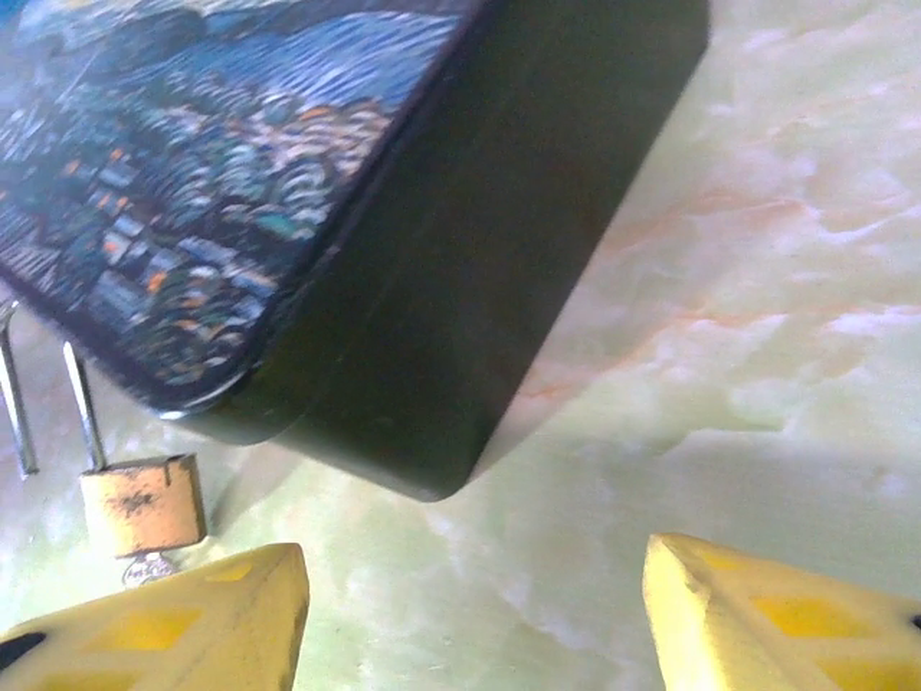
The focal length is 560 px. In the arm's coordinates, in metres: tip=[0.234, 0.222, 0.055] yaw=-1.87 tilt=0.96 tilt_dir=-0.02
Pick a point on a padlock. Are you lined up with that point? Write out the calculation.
Padlock: pixel (141, 504)
Going straight down, the gripper lands at: (547, 584)
Error right in the image ≈ -0.110 m
Error up in the image ≈ 0.025 m
Image right, in the arm's axes = (cos(yaw), sin(yaw)) = (cos(-1.87), sin(-1.87)) = (-0.295, -0.956)
Image up, in the arm's axes = (-sin(yaw), cos(yaw)) = (0.956, -0.295)
Move = error right * image right + error up * image up = -0.110 * (-0.295, -0.956) + 0.025 * (0.956, -0.295) = (0.056, 0.098) m
Goal = tip + move = (0.234, 0.222) + (0.056, 0.098) = (0.290, 0.320) m
Length of the move = sqrt(0.056^2 + 0.098^2) = 0.113 m
Lined up (within 0.02 m)? 0.113 >= 0.02, so no
